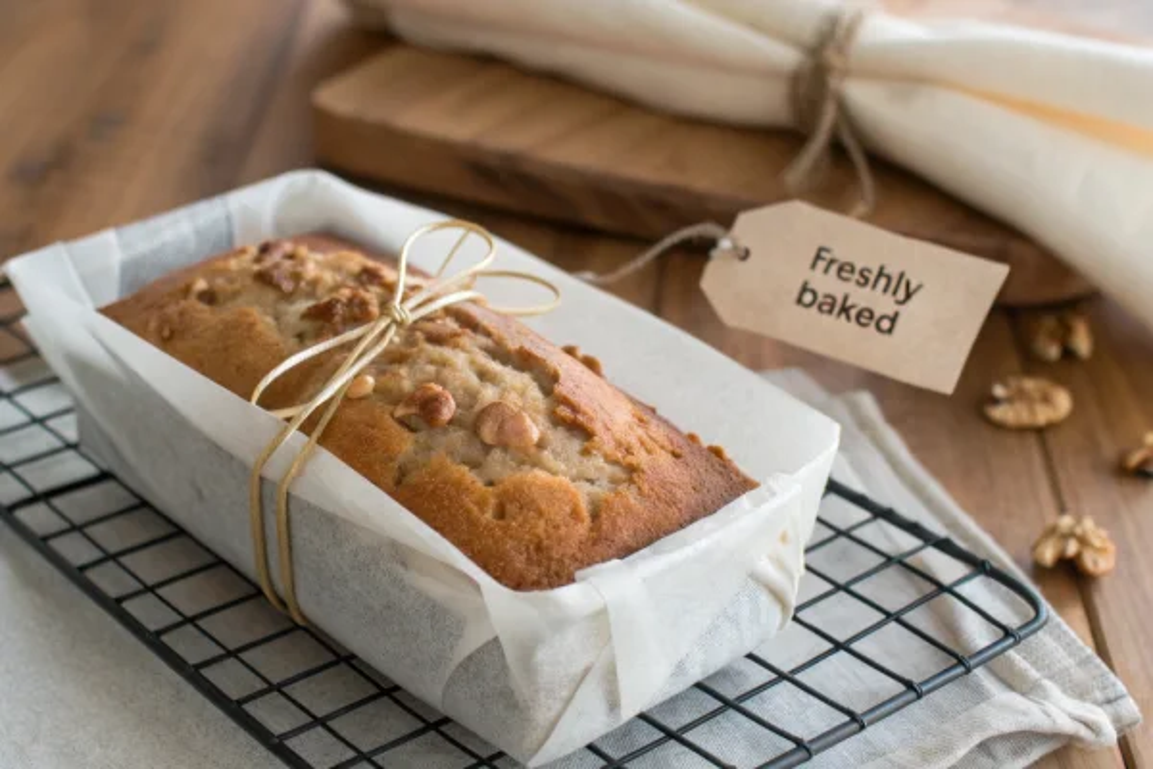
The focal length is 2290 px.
Is the kraft paper gift tag more than 8.7 cm in width? no
How long is the kraft paper gift tag, measured along its longest visible side? about 8.4 cm
Which has more distance from the camera: the baked loaf near (x=444, y=408) or the dark wood plank near (x=613, y=160)? the dark wood plank
